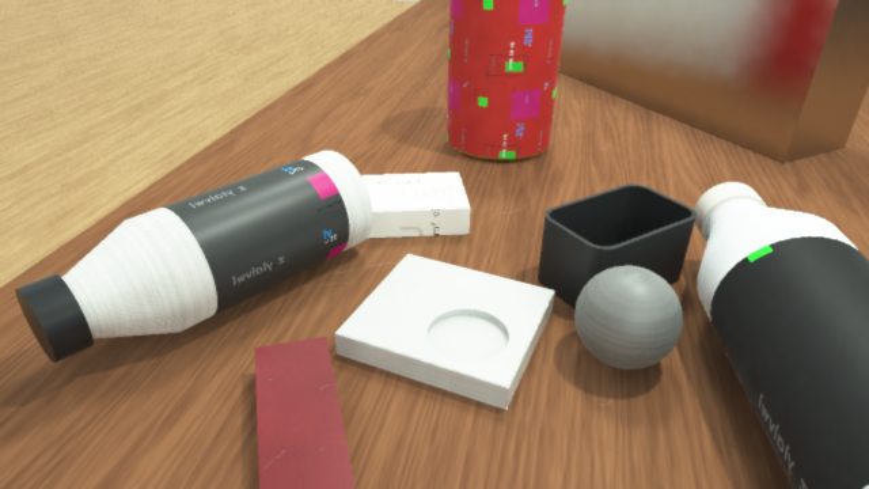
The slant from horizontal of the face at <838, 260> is 1 deg.
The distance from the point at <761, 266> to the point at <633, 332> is 50mm.
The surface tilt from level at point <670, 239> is 90 deg.
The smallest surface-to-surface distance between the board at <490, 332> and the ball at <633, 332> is 14mm.
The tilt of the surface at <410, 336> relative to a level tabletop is 0 deg.
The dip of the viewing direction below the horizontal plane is 31 deg.
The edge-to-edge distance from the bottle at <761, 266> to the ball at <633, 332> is 12mm.
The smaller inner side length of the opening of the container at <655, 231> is 37mm.
